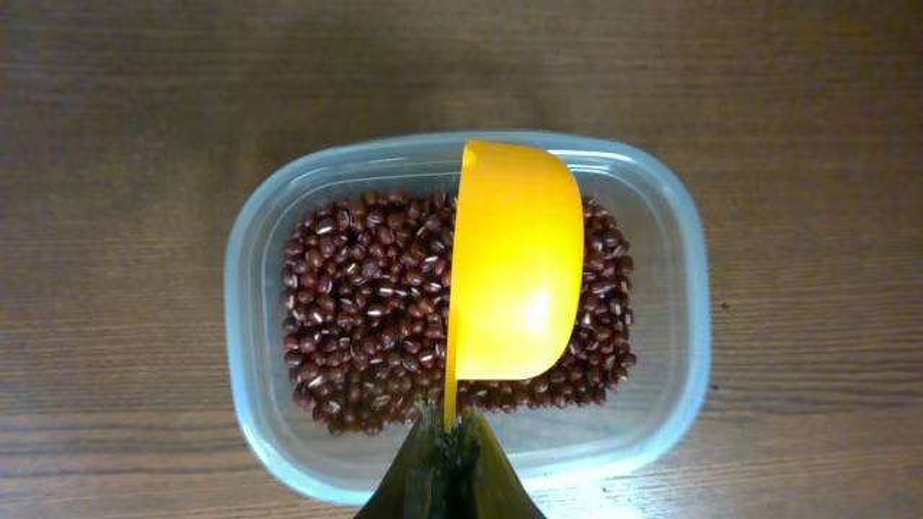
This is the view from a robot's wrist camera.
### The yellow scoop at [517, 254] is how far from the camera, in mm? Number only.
107

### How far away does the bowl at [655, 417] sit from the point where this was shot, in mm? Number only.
165

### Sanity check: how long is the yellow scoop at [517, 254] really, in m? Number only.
0.058

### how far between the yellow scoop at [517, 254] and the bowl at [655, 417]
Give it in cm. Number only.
9.9

